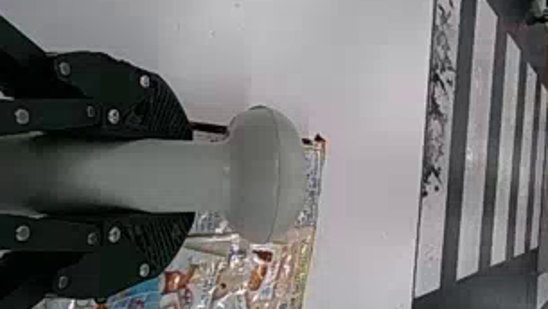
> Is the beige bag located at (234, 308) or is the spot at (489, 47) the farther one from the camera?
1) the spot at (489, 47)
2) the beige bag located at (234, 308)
1
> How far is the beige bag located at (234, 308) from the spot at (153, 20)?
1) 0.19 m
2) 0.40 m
1
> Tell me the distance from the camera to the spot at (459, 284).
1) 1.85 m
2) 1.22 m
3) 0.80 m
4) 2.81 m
4
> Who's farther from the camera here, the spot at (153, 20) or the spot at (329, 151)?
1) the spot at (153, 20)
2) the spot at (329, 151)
2
